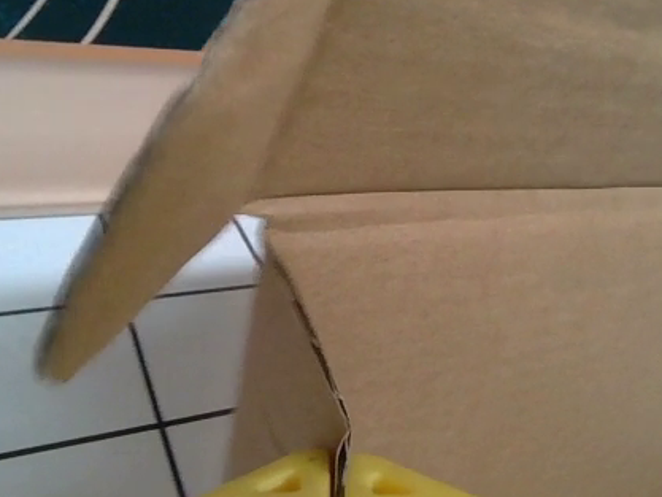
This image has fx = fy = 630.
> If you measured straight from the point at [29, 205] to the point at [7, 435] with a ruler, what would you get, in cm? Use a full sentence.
The real-world distance between the point at [29, 205] and the point at [7, 435] is approximately 20.4 centimeters.
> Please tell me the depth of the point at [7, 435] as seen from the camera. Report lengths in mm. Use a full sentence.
The depth of the point at [7, 435] is 298 millimeters.
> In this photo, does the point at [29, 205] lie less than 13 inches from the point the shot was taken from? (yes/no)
no
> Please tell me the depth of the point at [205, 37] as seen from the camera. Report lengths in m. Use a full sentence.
The point at [205, 37] appears at a camera distance of 0.460 meters.
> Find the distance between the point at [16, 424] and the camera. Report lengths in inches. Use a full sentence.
The point at [16, 424] sits 12.0 inches from the camera.
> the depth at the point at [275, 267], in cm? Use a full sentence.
The point at [275, 267] is at a depth of 10.1 centimeters.
